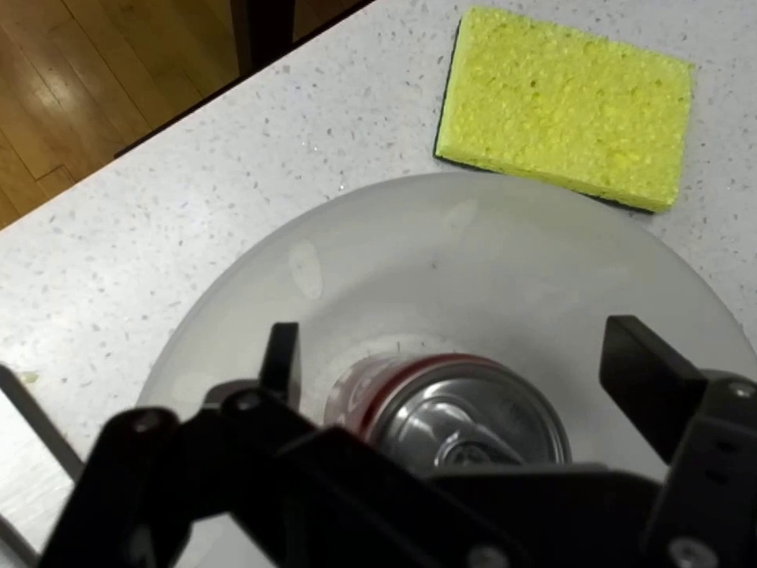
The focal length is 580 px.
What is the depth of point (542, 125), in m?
0.260
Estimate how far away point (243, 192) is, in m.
0.253
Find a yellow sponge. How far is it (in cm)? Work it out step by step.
Location: (568, 111)
Edge pixels: (448, 78), (683, 137)
Size in the image = √((683 − 448)² + (137 − 78)²) = 242 px
Actual size ≈ 11.3 cm
Distance from the camera = focal length × actual size ÷ size in the image = 580 × 11.3 ÷ 242 = 27.1 cm
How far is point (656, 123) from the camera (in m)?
0.266
